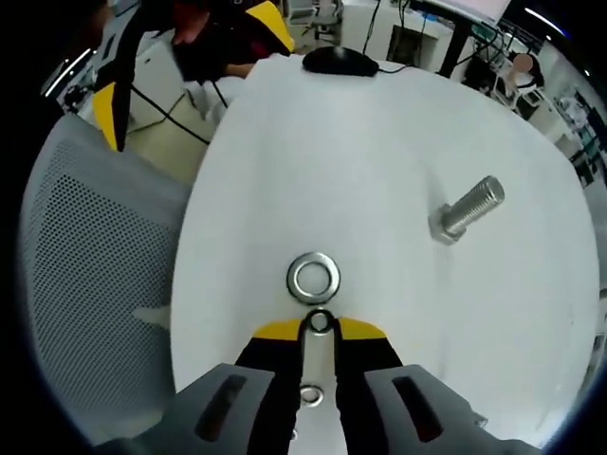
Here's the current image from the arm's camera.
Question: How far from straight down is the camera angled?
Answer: Approximately 21 degrees.

